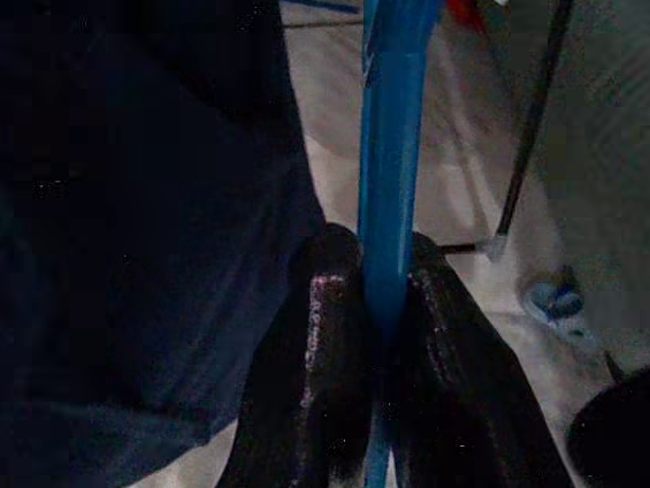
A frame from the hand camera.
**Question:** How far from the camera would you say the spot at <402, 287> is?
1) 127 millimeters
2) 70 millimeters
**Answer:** 2

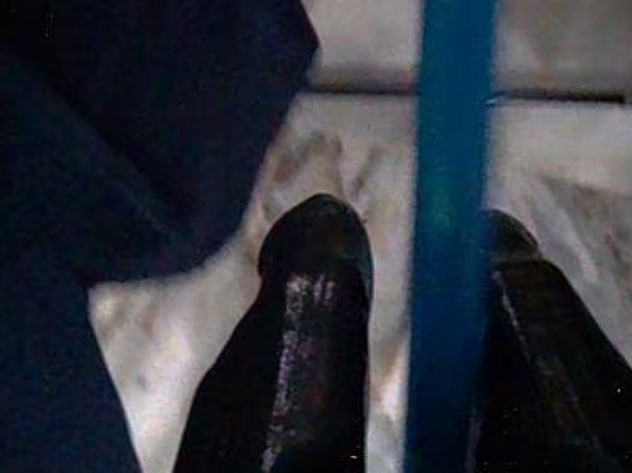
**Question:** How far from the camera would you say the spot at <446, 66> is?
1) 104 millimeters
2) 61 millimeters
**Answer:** 2

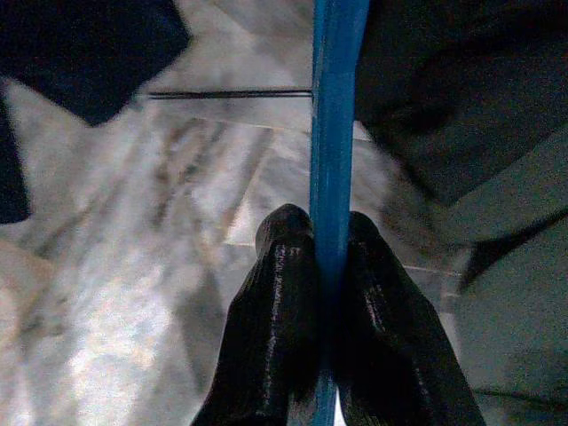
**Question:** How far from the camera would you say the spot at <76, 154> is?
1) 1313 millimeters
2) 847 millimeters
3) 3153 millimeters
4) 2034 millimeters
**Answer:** 2

